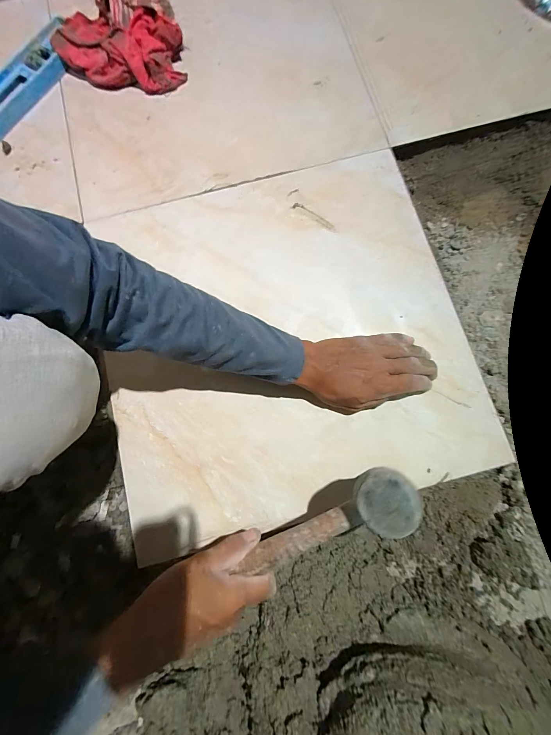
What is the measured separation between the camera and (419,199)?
501 mm

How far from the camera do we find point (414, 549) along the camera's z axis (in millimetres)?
412

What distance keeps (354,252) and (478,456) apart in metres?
0.326

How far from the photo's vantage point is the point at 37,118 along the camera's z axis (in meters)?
0.500

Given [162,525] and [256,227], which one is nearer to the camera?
[162,525]

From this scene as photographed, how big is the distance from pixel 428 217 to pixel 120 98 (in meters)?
0.566

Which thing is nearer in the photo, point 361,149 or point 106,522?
point 106,522

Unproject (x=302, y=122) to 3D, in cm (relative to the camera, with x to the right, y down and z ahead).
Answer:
(4.4, -40.2, 48.8)

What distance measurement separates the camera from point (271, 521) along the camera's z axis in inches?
14.64

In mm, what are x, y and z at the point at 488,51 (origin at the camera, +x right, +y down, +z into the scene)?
(367, -544, 512)

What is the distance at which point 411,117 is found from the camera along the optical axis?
0.488 m

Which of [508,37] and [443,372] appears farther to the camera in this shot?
[508,37]

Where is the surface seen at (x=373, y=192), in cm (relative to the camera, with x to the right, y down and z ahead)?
(15.0, -26.8, 45.4)

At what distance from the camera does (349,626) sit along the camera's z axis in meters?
0.375

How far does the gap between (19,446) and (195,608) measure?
206 mm

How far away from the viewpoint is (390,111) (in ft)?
1.615

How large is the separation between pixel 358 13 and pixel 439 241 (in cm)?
43.5

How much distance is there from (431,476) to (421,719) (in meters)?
0.220

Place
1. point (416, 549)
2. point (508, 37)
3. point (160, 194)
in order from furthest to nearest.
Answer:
point (508, 37), point (160, 194), point (416, 549)

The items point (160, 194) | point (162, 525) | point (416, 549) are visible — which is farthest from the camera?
point (160, 194)

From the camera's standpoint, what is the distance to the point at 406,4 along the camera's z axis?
529 mm

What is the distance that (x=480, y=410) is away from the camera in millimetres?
399

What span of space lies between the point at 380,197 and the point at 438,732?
2.009 feet
